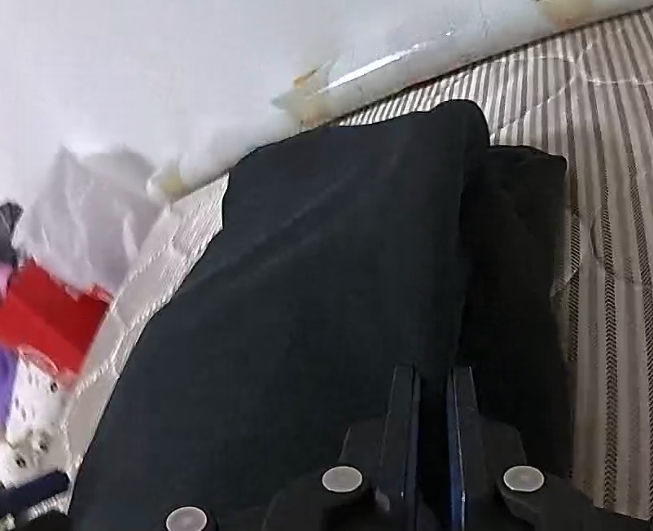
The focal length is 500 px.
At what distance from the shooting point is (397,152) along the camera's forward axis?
0.692 feet

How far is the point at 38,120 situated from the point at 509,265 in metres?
0.789

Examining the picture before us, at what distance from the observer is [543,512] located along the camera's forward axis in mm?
65

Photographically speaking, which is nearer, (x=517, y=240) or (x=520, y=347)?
(x=520, y=347)

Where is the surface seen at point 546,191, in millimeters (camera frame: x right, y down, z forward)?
(105, -36, 222)

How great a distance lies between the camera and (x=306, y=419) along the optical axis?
160 mm

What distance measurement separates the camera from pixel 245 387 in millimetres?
190

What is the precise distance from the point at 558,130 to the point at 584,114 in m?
0.019

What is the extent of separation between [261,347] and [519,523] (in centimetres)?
14.2

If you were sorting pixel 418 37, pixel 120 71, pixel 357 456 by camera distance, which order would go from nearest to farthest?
pixel 357 456 < pixel 418 37 < pixel 120 71

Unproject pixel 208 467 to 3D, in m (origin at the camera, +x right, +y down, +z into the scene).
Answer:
(-0.047, 0.075, 0.177)

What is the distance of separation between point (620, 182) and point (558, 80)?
0.117m

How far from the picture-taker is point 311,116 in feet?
1.512

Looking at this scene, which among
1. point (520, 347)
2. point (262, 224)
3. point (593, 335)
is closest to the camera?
point (520, 347)

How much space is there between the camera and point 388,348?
0.502ft

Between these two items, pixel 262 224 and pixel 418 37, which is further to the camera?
pixel 418 37

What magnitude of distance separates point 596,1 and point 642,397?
0.284 m

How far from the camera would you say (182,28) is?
49.3 cm

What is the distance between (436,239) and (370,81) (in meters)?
0.290

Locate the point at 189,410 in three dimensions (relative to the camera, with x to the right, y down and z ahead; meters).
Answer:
(-0.062, 0.062, 0.207)

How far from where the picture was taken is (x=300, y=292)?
0.661 ft

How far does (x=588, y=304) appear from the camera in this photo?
0.188 meters

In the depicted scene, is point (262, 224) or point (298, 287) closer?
point (298, 287)
